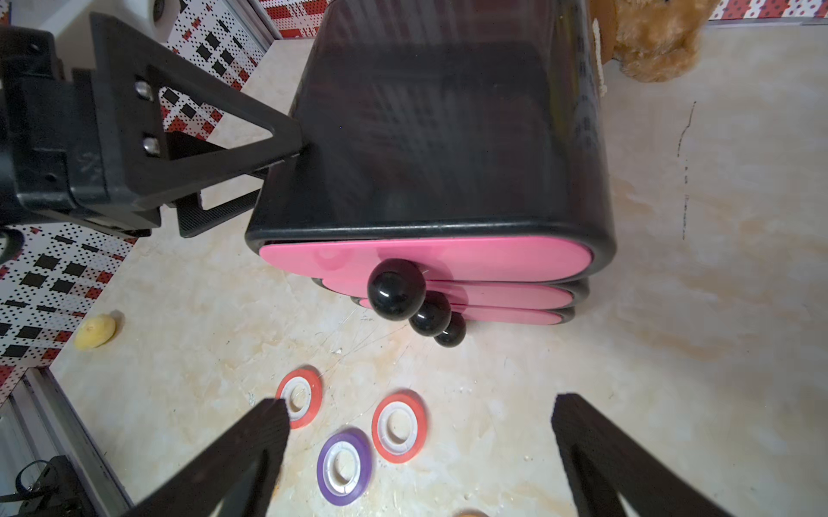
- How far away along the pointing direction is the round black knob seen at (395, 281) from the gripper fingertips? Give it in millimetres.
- ~56 mm
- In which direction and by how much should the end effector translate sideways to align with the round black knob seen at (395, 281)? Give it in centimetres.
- Left 1.1 cm
